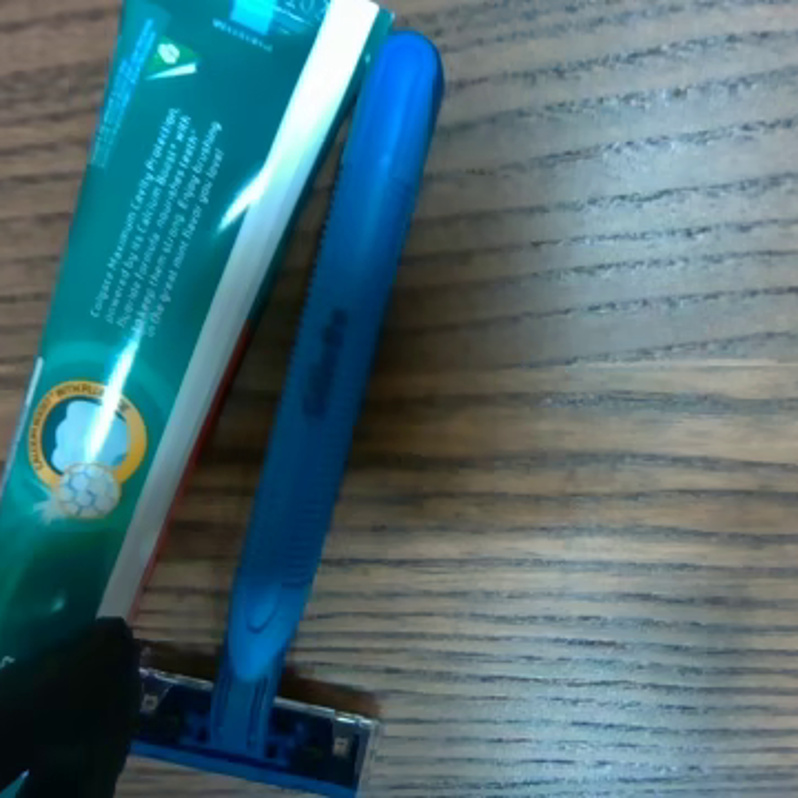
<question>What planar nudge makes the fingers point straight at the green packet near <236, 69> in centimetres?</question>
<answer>Shift it 3.3 centimetres left and 7.0 centimetres up.</answer>
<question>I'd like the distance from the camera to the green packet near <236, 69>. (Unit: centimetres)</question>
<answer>It's 9.4 centimetres away.</answer>
